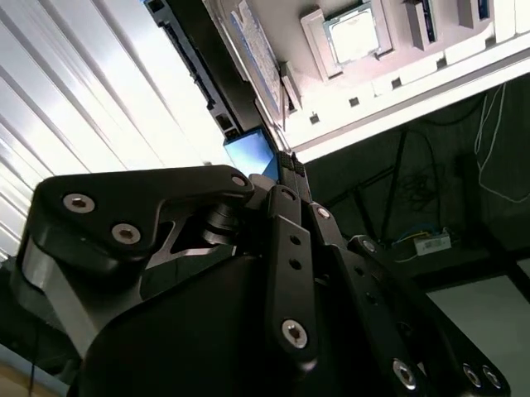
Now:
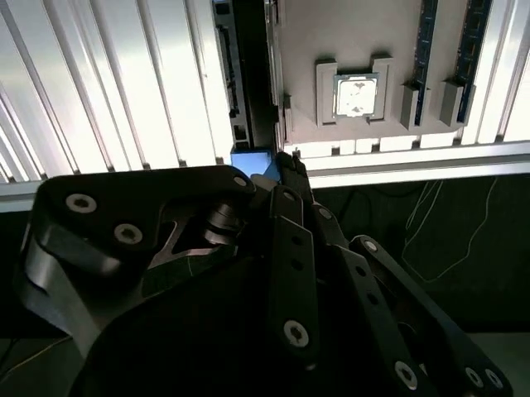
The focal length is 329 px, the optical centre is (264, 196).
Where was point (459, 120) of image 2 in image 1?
[482, 16]
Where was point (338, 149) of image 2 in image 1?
[356, 98]
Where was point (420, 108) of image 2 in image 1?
[430, 21]
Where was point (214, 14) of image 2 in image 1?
[151, 13]
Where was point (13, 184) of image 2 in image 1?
hidden
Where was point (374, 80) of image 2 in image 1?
[368, 11]
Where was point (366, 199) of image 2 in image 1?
[421, 136]
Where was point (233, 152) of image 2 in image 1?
[225, 143]
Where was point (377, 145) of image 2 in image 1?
[397, 80]
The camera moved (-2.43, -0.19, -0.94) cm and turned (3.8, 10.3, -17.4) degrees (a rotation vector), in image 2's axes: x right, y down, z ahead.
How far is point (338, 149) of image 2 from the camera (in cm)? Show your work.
Same point in image 1: (356, 98)
Lens distortion: small
With the camera's turn undone = (356, 98) rotated by (-3.8, -10.3, 17.4) degrees = (315, 146)
Shift in x = 315 − 338 = -23 px
Pixels from centre = 315 − 264 = 51 px
Depth = (focal length × move right − pixels from centre × move ahead) ÷ shift = (329 × (-2.43) − 51 × (-0.94)) ÷ (-23) = (-799.47 − (-47.94)) ÷ (-23) = -751.53 ÷ (-23) = 32.7 cm
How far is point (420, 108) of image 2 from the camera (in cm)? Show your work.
Same point in image 1: (430, 21)
Lens distortion: small
With the camera's turn undone = (430, 21) rotated by (-3.8, -10.3, 17.4) degrees = (395, 103)
Shift in x = 395 − 420 = -25 px
Pixels from centre = 395 − 264 = 131 px
Depth = (focal length × move right − pixels from centre × move ahead) ÷ shift = (329 × (-2.43) − 131 × (-0.94)) ÷ (-25) = (-799.47 − (-123.14)) ÷ (-25) = -676.33 ÷ (-25) = 27.1 cm
